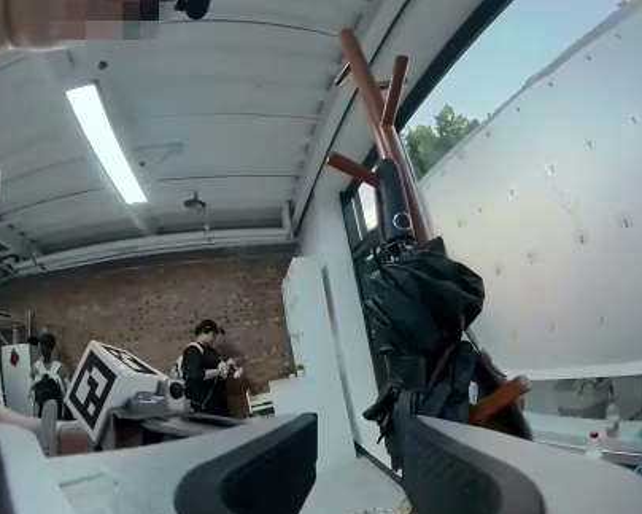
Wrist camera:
For the spot at pixel (148, 322) and the spot at pixel (277, 96), how much farther from the camera is the first (metres)?
About 0.83 meters
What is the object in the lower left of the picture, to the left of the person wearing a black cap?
It is a white cube-shaped object bearing black-and-white square marker patterns.
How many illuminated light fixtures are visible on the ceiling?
One light fixture.
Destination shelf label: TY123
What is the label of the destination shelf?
The destination shelf label is TY123.
Checking: how far is the umbrella at (429, 312) from my camera right now (metres)?
About 0.17 meters
Along the viewing direction, how far away is the spot at pixel (329, 237) (metres)?
About 2.34 meters
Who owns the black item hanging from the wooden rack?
The owner of the black item cannot be determined from the photograph.
